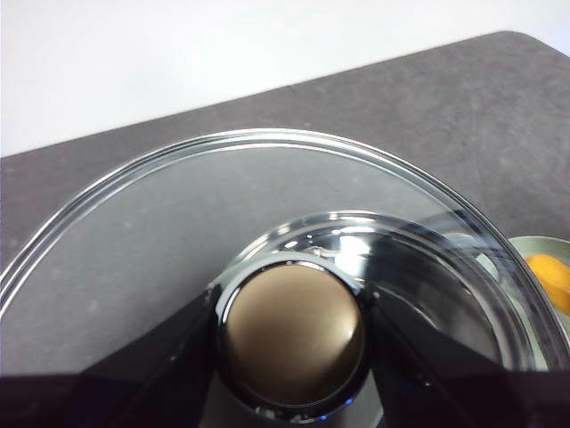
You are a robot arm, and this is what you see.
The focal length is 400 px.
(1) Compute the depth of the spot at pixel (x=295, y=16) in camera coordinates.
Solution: approximately 70.1 cm
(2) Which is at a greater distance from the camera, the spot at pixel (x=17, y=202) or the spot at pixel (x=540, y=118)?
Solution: the spot at pixel (x=540, y=118)
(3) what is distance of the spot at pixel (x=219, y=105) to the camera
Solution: approximately 76.3 cm
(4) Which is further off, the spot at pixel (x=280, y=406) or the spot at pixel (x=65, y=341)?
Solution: the spot at pixel (x=65, y=341)
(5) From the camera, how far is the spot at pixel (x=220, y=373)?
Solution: approximately 10.6 cm
